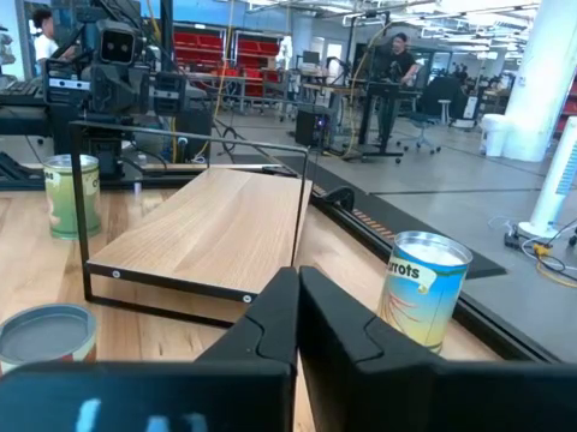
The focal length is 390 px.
<question>Report the depth value at pixel [440, 39]. I need it in inches.</question>
<answer>184 inches</answer>
<question>How far away does pixel [356, 89] sit from the point where this was shot (inches)?</question>
<answer>177 inches</answer>
<question>How far is pixel [0, 48] to pixel [168, 311] (inches)?</question>
<answer>161 inches</answer>
<question>which is nearer, pixel [0, 48] or pixel [355, 378]</question>
<answer>Pixel [355, 378]</answer>
